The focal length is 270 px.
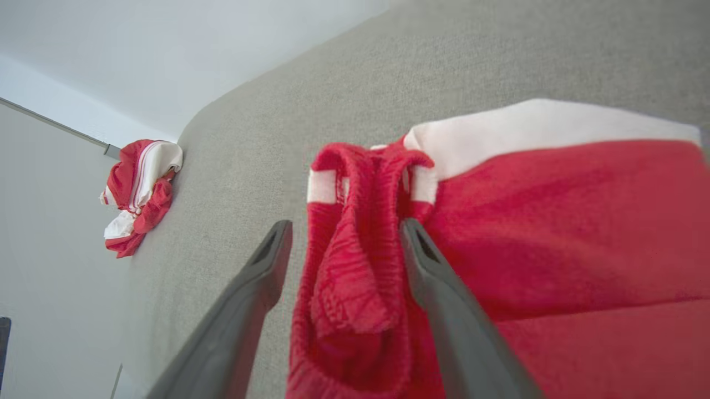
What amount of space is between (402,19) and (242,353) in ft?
0.93

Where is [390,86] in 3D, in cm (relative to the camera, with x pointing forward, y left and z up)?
(21.0, -2.7, 10.4)

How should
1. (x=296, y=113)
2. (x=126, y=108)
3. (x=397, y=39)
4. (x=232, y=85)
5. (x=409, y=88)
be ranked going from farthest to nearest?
(x=126, y=108) → (x=232, y=85) → (x=296, y=113) → (x=397, y=39) → (x=409, y=88)

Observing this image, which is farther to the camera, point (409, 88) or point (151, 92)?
point (151, 92)

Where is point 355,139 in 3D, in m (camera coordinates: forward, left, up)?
(0.211, 0.000, 0.063)

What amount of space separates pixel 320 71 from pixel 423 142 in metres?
0.19

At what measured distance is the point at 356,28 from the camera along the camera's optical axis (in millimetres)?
283

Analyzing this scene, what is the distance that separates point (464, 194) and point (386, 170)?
0.129ft

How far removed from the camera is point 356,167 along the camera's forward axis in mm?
131

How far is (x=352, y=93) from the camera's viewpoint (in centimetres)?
23.5

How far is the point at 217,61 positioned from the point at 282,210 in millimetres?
585

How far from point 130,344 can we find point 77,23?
743 millimetres

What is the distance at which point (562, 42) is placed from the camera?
0.475 feet

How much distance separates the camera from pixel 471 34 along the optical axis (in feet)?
0.61

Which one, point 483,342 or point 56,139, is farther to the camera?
point 56,139

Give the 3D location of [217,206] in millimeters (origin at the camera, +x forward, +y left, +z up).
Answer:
(309, 158, 15)

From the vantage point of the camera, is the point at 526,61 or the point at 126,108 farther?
the point at 126,108

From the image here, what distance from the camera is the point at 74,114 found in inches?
33.87

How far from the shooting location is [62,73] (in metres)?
0.77

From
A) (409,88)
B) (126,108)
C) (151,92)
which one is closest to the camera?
(409,88)

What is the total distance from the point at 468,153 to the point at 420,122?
5.4 centimetres

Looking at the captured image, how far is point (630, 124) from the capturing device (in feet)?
0.37

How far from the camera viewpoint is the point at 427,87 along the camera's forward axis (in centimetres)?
18.9
